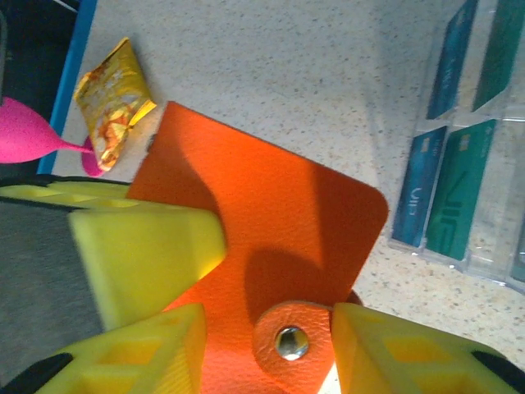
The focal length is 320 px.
> Estimate the snack packet's position minus the fingertip point, component-wise along the camera axes x forward, y right, z down, in millimeters.
(336, -205, -176)
> position of the green card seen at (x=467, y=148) wrt camera, x forward, y right, z down, units millimeters?
(204, 131, -33)
